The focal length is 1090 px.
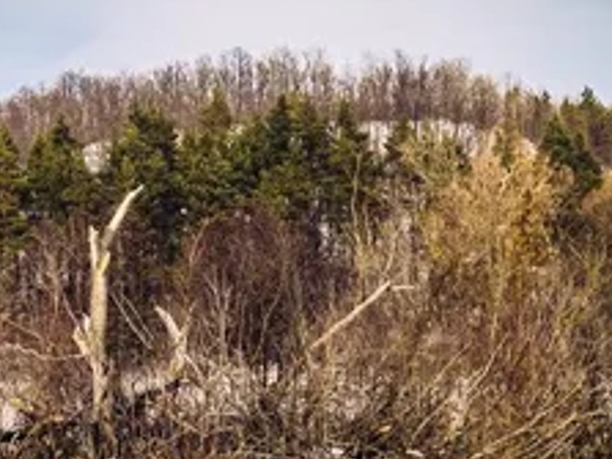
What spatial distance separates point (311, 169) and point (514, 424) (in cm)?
3995

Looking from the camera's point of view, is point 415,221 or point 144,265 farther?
point 144,265

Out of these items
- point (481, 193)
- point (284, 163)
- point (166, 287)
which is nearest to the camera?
point (481, 193)

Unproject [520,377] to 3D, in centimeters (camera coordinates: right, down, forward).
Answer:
(305, 212, 1593)

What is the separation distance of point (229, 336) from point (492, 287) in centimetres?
474

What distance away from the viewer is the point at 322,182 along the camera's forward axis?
52.8 m

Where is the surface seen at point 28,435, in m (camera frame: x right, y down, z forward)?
(-3.82, 2.83, 14.89)

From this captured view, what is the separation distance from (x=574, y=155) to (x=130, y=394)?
4431 cm

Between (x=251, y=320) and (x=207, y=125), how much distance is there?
151ft

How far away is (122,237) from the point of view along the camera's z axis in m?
38.7

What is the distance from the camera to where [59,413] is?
15069 mm

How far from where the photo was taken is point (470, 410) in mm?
15424

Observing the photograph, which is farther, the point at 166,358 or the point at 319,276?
the point at 319,276

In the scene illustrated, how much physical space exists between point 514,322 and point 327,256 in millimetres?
20597

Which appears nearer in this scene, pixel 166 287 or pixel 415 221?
pixel 415 221

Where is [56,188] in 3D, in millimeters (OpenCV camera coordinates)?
(-11516, -1893, 49785)

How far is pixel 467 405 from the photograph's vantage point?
1537 centimetres

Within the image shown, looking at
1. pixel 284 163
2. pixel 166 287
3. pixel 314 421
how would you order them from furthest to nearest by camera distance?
pixel 284 163 > pixel 166 287 > pixel 314 421

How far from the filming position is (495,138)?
1123 inches

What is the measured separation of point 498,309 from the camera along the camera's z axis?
55.5 feet

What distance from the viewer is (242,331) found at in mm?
16218

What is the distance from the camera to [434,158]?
30.3 meters

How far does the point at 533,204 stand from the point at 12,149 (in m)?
31.3
